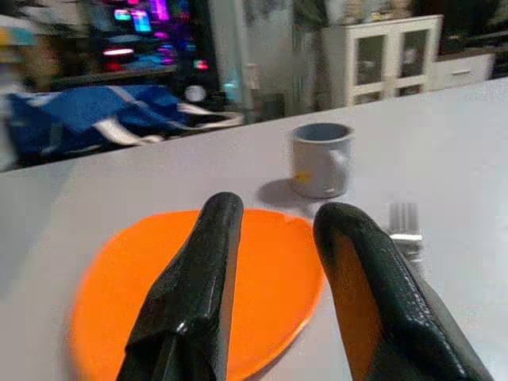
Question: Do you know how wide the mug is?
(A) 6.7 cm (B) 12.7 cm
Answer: A

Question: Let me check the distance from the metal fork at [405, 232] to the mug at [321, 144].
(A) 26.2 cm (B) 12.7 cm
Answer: B

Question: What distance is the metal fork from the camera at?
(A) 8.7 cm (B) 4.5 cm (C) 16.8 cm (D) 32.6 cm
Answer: D

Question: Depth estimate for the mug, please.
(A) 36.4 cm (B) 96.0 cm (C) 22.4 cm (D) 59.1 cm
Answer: A

